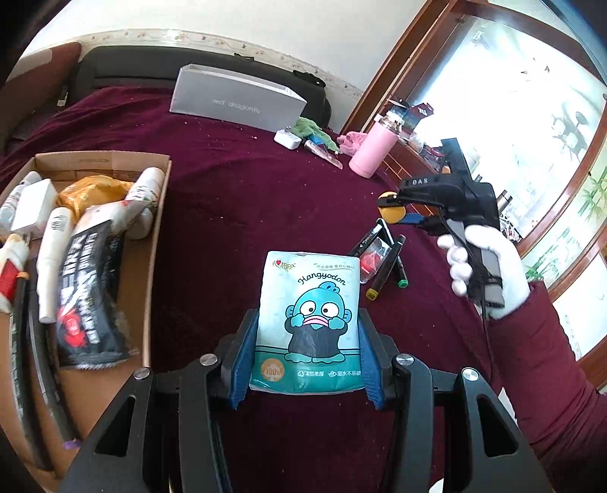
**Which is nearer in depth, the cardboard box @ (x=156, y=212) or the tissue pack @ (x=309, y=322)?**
The tissue pack.

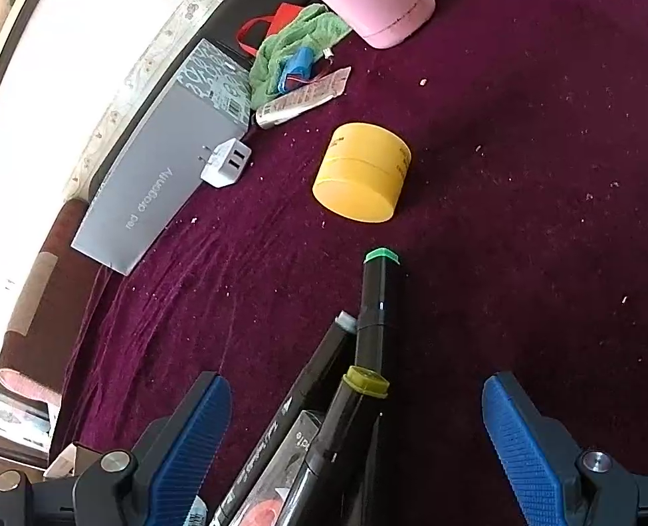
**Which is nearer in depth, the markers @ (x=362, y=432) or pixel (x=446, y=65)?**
The markers @ (x=362, y=432).

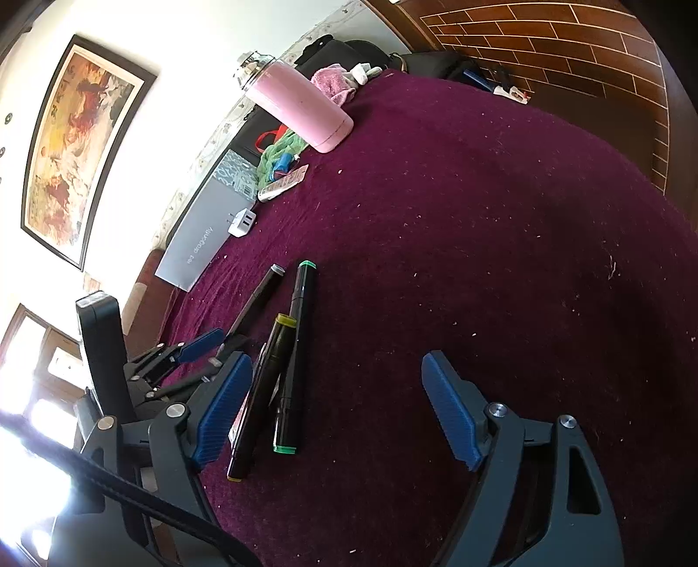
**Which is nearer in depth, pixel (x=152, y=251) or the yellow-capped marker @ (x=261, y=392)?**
The yellow-capped marker @ (x=261, y=392).

